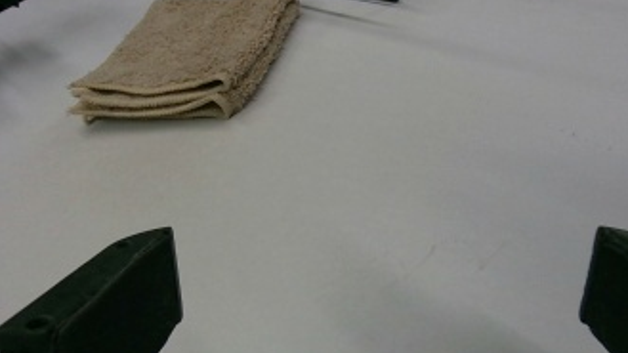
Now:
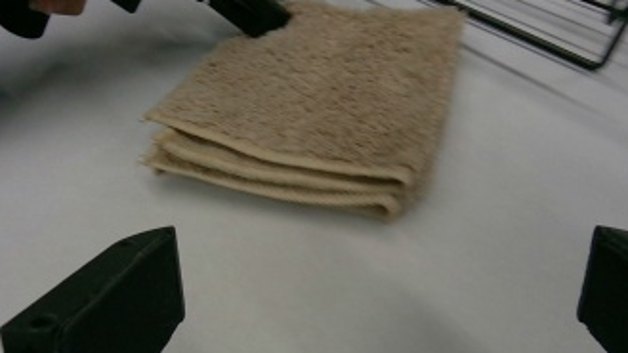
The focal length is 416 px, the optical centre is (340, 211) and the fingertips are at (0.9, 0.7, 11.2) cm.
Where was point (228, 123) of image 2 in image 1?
[125, 79]
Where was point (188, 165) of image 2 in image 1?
[98, 107]
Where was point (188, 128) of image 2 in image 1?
[97, 85]
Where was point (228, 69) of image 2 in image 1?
[132, 50]
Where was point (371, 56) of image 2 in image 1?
[228, 22]
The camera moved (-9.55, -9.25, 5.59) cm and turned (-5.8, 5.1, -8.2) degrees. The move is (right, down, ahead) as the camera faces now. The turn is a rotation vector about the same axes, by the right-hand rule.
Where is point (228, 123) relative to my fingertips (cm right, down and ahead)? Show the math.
Same point in image 1: (125, 79)
Lens distortion: small
Without the rotation = (125, 79) rotated by (5.8, -5.1, 8.2) degrees = (92, -13)
Shift in x = 92 − 228 = -136 px
Pixels from centre = 92 − 340 = -248 px
Depth = (focal length × move right − pixels from centre × move ahead) ÷ shift = (416 × (-9.55) − (-248) × 5.59) ÷ (-136) = (-3972.8 − (-1386.32)) ÷ (-136) = -2586.48 ÷ (-136) = 19.0 cm
Right of the camera = (x − centre x) × depth ÷ focal length = (228 − 340) × 19.0 ÷ 416 = -5.1 cm
Down from the camera = (y − centre y) × depth ÷ focal length = (123 − 211) × 19.0 ÷ 416 = -4.0 cm
Offset = (right, down, depth) − fingertips = (-5.1, -4.0, 19.0) − (0.9, 0.7, 11.2) = (-6.0, -4.7, 7.8) cm
Between the fingers? no
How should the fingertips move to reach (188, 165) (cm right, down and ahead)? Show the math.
Same point in image 1: (98, 107)
Lens distortion: small
Without the rotation = (98, 107) rotated by (5.8, -5.1, 8.2) degrees = (58, 13)
Shift in y = 13 − 165 = -152 px
Pixels from centre = 13 − 211 = -198 px
Depth = (focal length × move down − pixels from centre × move ahead) ÷ shift = (416 × (-9.25) − (-198) × 5.59) ÷ (-152) = (-3848 − (-1106.82)) ÷ (-152) = -2741.18 ÷ (-152) = 18.0 cm
Right of the camera = (x − centre x) × depth ÷ focal length = (188 − 340) × 18.0 ÷ 416 = -6.6 cm
Down from the camera = (y − centre y) × depth ÷ focal length = (165 − 211) × 18.0 ÷ 416 = -2.0 cm
Offset = (right, down, depth) − fingertips = (-6.6, -2.0, 18.0) − (0.9, 0.7, 11.2) = (-7.5, -2.7, 6.8) cm
Between the fingers? no
